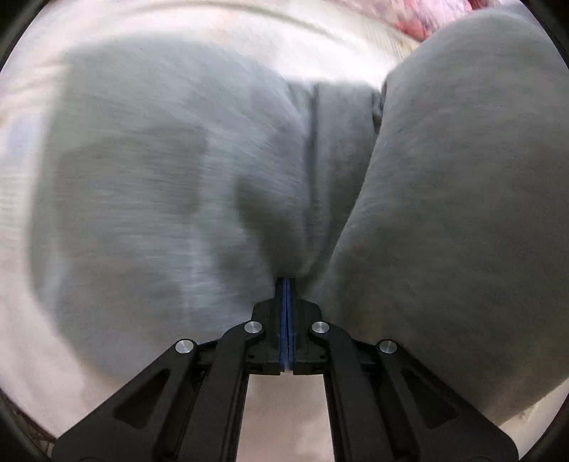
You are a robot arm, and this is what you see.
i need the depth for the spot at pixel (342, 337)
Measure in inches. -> Approximately 2.8 in
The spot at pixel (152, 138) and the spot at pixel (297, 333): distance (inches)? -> Approximately 4.6 in
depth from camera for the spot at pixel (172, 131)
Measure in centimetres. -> Approximately 9.6 cm
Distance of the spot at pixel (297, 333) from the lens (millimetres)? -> Approximately 77 mm
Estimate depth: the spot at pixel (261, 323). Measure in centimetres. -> Approximately 7.8 cm
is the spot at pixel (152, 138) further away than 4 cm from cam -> Yes
